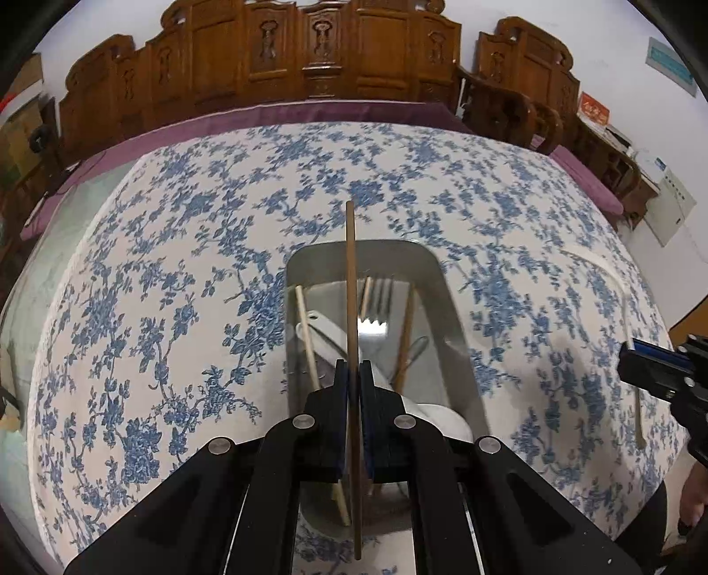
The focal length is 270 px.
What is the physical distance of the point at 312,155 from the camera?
15.53 inches

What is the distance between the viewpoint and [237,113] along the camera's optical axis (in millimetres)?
802

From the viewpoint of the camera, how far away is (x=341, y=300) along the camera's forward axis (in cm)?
24.8

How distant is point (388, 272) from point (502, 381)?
149 mm

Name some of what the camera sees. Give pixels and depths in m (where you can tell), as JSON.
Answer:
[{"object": "brown chopstick", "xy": [351, 283]}, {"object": "metal tray", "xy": [447, 310], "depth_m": 0.208}]

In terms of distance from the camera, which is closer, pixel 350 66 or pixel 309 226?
pixel 309 226

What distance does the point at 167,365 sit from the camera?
0.663 feet

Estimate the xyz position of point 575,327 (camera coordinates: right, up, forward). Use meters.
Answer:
(0.272, -0.032, 0.252)

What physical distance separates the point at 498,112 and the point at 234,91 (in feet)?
3.369

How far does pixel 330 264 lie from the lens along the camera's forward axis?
236mm

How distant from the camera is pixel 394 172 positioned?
378mm

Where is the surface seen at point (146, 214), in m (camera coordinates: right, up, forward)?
(-0.315, 0.131, 0.309)

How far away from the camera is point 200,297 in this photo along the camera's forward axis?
242 millimetres

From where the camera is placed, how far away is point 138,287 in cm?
24.3

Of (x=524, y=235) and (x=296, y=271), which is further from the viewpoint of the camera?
(x=524, y=235)

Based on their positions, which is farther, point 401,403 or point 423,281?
point 423,281

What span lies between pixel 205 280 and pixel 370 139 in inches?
15.01

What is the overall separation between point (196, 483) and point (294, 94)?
48.43 inches
